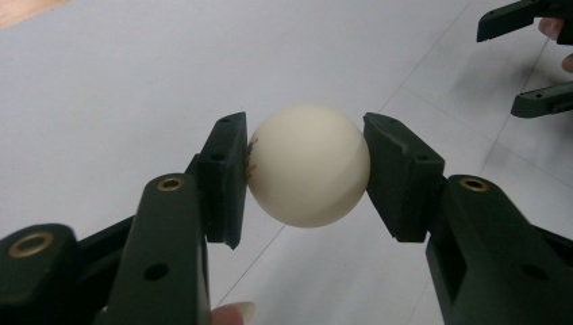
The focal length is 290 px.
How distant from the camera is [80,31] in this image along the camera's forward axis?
267mm

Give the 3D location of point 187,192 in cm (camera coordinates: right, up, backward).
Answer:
(-2.5, -0.8, -7.4)

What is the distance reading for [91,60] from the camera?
9.87 inches

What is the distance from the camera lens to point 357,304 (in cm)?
17.3

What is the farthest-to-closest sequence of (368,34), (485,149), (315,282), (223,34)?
(368,34)
(223,34)
(485,149)
(315,282)

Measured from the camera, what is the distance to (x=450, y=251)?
0.249ft

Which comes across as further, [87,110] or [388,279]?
[87,110]

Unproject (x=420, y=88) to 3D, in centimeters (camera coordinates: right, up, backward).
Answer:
(12.6, 6.9, -27.3)

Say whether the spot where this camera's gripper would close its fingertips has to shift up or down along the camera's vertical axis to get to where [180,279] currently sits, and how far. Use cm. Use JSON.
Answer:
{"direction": "down", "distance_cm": 2.5}

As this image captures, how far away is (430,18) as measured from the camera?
1.093ft

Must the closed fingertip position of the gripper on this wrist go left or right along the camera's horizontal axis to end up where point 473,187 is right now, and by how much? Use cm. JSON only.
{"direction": "right", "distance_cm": 4.4}

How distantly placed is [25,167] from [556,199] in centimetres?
38.6

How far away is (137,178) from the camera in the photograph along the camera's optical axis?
20.0 cm

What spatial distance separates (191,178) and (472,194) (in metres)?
0.073

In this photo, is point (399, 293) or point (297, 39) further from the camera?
point (297, 39)

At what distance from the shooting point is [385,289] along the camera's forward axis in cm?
17.9

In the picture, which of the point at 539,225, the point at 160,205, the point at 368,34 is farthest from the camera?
the point at 368,34

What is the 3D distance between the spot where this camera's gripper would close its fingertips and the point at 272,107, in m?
0.142

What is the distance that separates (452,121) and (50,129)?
0.321 m

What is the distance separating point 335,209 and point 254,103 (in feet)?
0.535

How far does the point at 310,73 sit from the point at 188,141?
12.5cm

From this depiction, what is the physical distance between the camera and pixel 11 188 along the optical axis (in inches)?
7.42

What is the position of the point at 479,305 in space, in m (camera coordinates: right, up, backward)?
(0.037, -0.028, -0.057)

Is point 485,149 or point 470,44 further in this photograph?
point 470,44

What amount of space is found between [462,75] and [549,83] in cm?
9.2

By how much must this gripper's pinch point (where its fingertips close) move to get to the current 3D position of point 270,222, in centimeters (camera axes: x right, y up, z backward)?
(-1.5, -4.4, -8.6)

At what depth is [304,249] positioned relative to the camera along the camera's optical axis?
0.612 feet
